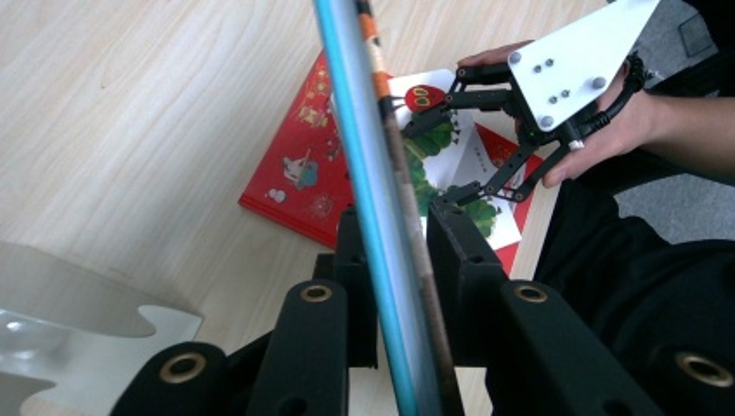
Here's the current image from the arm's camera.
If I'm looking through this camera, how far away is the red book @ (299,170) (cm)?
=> 32.1
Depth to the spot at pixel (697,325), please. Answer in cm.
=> 34.6
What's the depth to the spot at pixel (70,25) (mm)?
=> 311
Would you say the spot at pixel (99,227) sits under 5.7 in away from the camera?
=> nope
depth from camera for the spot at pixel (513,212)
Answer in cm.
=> 36.1
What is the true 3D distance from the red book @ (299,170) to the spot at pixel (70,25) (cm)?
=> 22.5
